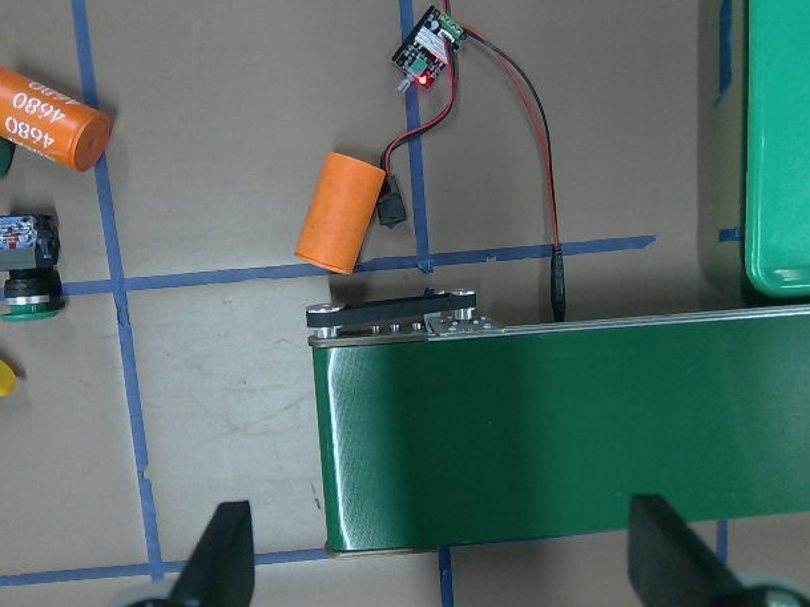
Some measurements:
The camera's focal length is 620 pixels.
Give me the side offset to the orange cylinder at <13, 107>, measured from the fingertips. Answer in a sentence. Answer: The left-right offset of the orange cylinder at <13, 107> with respect to the end effector is 26.9 cm left.
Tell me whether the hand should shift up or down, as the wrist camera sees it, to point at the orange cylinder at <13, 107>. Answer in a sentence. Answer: To aim directly at the orange cylinder at <13, 107>, the end effector must shift, in its own camera frame, up.
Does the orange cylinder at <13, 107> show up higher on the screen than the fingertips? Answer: Yes.
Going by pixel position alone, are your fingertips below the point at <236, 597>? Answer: No.
